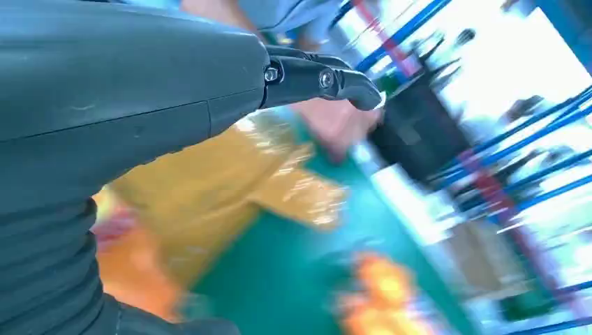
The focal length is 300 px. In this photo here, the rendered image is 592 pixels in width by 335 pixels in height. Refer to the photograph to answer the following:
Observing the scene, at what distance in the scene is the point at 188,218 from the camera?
0.349 meters

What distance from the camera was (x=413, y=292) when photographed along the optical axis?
0.650 metres

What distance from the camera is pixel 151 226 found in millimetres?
311

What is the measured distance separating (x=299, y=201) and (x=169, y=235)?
0.655 feet

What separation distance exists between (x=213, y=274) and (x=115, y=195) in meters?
0.133

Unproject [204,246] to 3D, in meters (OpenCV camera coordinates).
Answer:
(-0.111, 0.089, 0.346)

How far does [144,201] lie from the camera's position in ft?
1.054

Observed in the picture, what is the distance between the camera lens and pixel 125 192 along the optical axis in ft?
1.021

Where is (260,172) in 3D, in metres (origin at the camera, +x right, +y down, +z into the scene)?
(-0.065, 0.005, 0.489)

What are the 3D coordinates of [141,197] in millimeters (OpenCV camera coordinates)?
(-172, 30, 321)

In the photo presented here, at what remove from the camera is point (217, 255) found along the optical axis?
0.352 metres

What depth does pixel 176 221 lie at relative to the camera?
336mm

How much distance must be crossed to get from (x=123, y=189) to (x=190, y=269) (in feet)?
0.359

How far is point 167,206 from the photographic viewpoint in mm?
337

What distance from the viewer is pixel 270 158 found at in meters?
0.530
